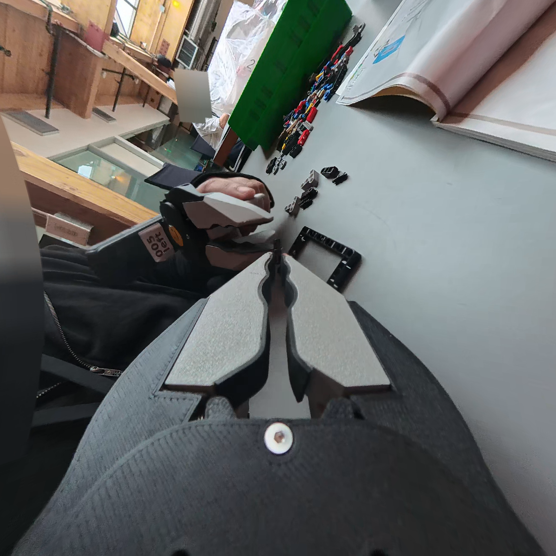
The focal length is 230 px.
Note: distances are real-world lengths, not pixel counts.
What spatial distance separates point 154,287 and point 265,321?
35.4 centimetres

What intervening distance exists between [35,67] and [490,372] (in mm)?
5862

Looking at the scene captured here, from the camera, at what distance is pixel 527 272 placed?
9.0 centimetres

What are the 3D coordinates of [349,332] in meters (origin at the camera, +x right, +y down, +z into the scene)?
(0.025, 0.019, 0.081)

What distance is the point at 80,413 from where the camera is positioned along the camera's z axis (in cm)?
22.1

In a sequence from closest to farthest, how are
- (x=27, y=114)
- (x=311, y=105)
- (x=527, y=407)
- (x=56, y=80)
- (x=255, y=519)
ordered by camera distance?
1. (x=255, y=519)
2. (x=527, y=407)
3. (x=311, y=105)
4. (x=27, y=114)
5. (x=56, y=80)

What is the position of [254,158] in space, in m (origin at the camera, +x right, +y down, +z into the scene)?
(-0.064, -0.326, 0.636)

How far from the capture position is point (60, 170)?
0.848 m

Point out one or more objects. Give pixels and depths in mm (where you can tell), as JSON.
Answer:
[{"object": "green bin", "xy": [285, 69], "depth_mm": 444}, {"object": "small black pin", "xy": [276, 245]}, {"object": "open instruction booklet", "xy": [481, 60], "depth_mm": 123}]

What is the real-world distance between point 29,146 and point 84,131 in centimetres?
124.5

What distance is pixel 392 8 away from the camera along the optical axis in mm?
287

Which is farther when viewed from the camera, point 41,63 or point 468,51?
point 41,63

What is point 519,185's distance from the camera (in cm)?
10.4

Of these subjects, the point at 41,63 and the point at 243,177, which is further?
the point at 41,63

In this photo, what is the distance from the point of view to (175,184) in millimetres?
1193

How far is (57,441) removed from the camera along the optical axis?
211mm

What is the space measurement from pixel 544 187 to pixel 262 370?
0.135 metres

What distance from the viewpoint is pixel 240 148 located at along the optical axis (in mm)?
970
